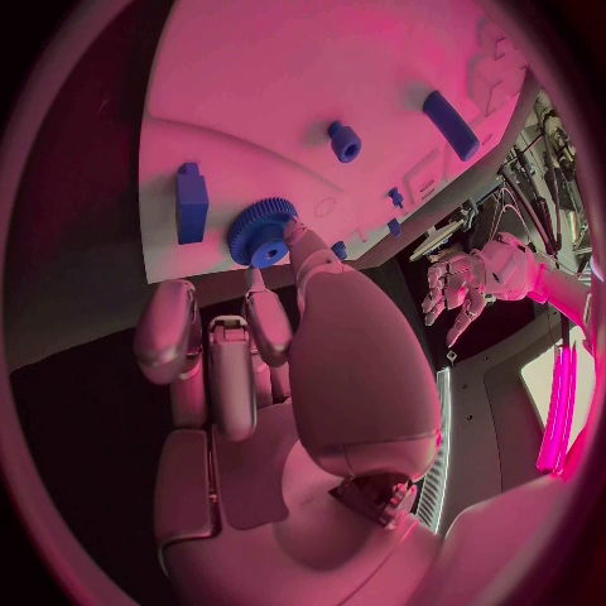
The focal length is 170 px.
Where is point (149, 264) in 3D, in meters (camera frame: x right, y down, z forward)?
(-0.109, -0.022, 0.095)

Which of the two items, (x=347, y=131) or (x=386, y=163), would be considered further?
(x=386, y=163)

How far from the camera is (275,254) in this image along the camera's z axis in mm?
138

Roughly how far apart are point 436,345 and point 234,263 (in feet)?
9.772

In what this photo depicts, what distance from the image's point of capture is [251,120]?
5.2 cm

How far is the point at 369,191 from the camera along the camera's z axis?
0.155m

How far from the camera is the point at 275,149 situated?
69mm

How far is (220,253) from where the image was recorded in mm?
133

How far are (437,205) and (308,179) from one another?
40.1 centimetres

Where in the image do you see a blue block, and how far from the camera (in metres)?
(192, 203), 0.058 metres

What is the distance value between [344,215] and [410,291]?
102.06 inches

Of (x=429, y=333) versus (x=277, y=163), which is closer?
(x=277, y=163)

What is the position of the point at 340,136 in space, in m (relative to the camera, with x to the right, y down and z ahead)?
(0.019, -0.062, 0.064)

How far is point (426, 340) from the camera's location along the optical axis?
6.972ft

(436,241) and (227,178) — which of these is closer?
(227,178)

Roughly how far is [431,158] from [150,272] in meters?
0.284

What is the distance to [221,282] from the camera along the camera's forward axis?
0.605ft

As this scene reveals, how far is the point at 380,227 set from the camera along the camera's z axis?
0.275 metres
